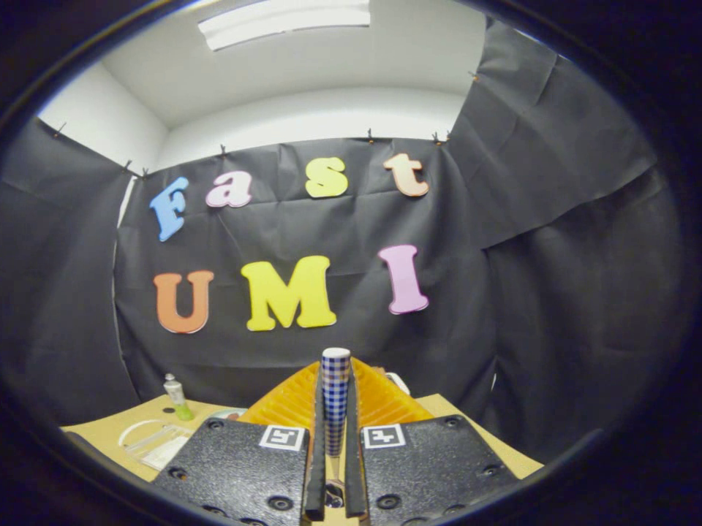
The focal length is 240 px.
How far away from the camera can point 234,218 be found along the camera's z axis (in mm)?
890

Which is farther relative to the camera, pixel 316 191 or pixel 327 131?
pixel 327 131

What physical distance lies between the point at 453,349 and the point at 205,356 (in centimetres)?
102.1

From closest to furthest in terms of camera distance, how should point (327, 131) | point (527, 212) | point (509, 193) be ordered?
point (527, 212) < point (509, 193) < point (327, 131)

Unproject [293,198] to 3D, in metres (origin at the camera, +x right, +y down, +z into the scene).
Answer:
(-0.241, -0.318, 0.951)

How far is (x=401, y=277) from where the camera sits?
3.000 feet

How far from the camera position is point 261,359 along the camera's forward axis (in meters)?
0.769

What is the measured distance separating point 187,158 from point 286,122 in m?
0.671

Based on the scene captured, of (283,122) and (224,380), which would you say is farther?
(283,122)

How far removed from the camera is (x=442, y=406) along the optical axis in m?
0.601

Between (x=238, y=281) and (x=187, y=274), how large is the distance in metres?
0.244

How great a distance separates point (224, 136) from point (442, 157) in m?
1.307

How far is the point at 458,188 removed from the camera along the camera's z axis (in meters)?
1.026

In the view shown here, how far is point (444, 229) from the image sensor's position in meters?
0.989

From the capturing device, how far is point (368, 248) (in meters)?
0.936

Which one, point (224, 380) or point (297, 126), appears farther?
point (297, 126)

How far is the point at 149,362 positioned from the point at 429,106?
2448mm

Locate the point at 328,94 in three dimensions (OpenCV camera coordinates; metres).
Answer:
(-0.131, -1.396, 1.255)

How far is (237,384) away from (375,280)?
0.735m

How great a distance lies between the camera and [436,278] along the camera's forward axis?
93.3cm

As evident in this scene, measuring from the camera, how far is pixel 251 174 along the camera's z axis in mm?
954

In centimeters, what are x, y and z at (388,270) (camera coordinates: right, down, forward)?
(14.8, 3.4, 92.0)

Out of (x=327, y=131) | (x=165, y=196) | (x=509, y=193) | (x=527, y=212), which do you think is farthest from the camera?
(x=327, y=131)
